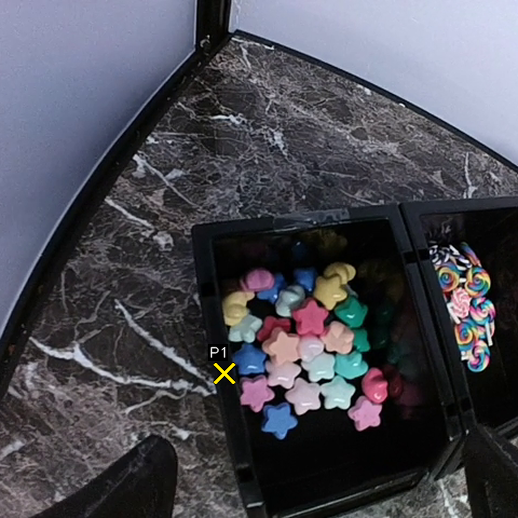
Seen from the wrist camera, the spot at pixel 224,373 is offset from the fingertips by 4.4 centimeters to the left.
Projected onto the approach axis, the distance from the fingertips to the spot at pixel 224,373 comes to 6.5 centimeters.
